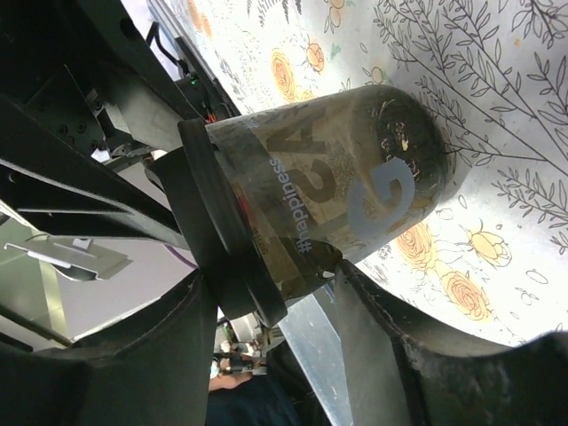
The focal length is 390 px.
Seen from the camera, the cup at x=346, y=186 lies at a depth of 0.133m.
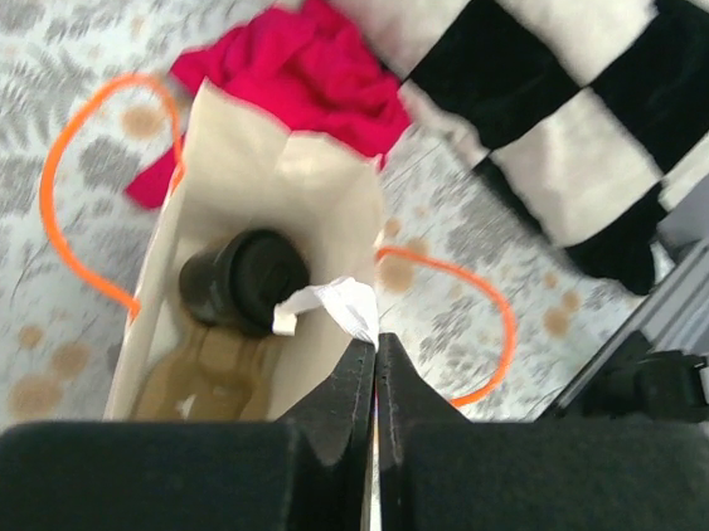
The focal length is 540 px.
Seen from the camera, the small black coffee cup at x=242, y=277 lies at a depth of 0.431m.
